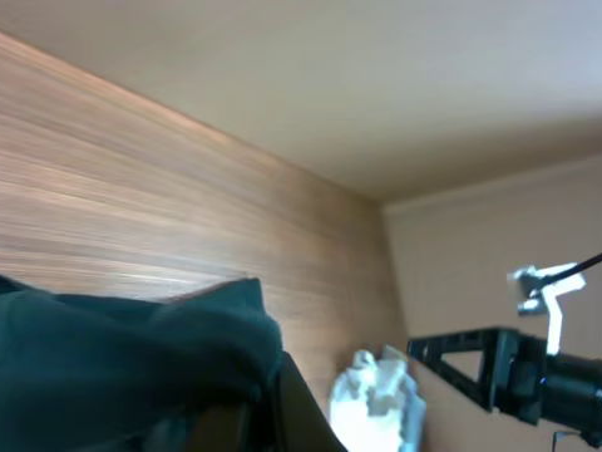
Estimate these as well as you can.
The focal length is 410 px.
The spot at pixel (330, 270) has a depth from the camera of 0.78 m.
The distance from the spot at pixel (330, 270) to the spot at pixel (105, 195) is 0.45 m.
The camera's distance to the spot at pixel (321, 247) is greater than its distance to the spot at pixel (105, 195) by 0.34 m.
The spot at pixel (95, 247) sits 0.42 m from the camera.
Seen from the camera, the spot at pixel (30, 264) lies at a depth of 0.36 m.
